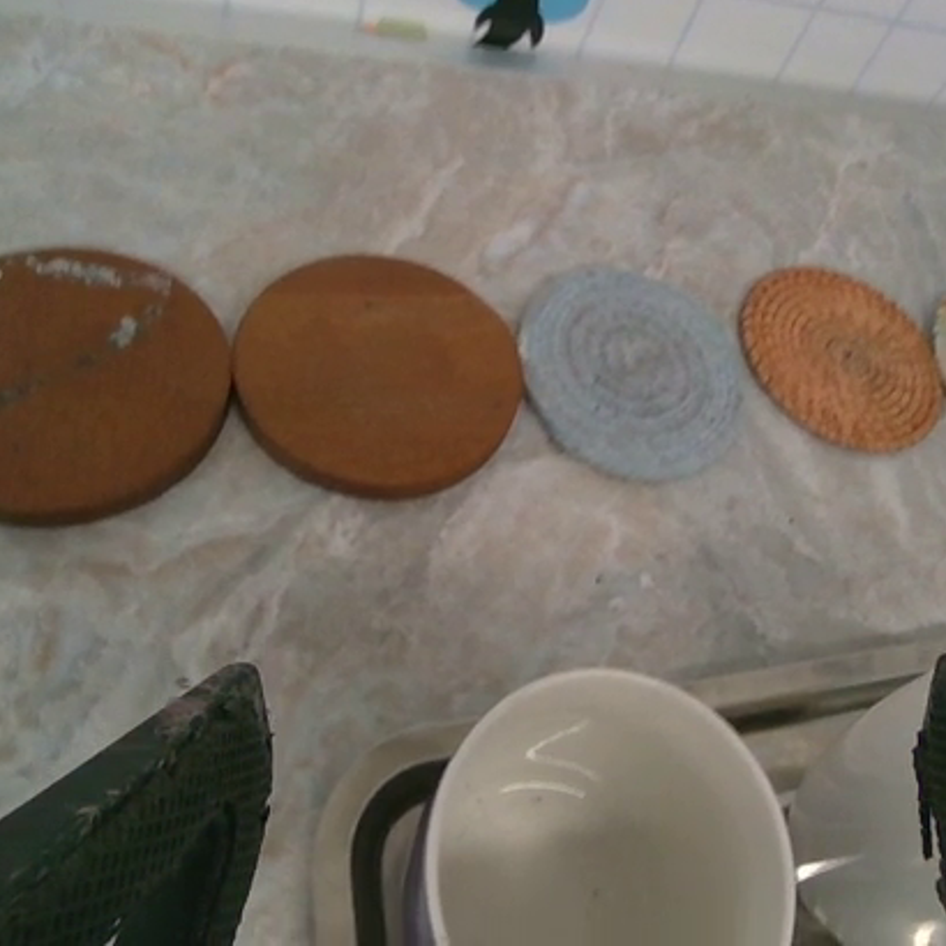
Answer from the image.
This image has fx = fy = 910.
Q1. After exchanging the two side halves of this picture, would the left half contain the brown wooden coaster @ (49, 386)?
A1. no

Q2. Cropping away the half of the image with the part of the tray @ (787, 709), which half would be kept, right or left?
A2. left

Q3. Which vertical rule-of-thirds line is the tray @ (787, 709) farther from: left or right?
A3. left

